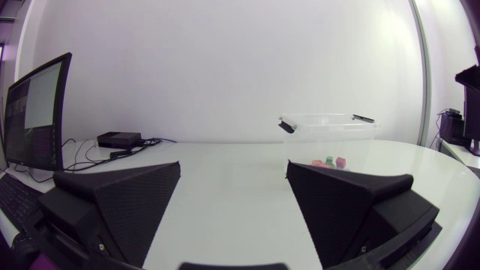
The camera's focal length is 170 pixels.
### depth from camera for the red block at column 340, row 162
37.8 cm, roughly.

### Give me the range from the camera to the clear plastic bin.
36.8 cm.

